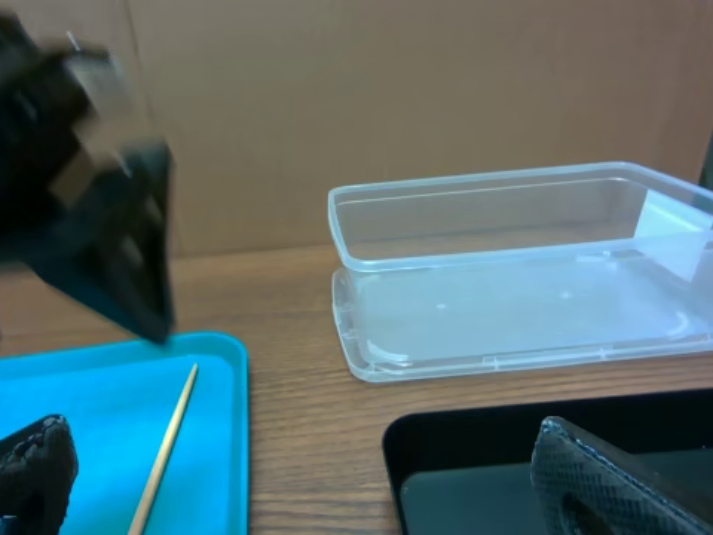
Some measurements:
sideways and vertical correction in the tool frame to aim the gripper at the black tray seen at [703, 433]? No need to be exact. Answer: 25 centimeters to the right; 15 centimeters down
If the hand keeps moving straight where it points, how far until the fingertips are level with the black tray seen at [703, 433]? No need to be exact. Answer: 16 centimeters
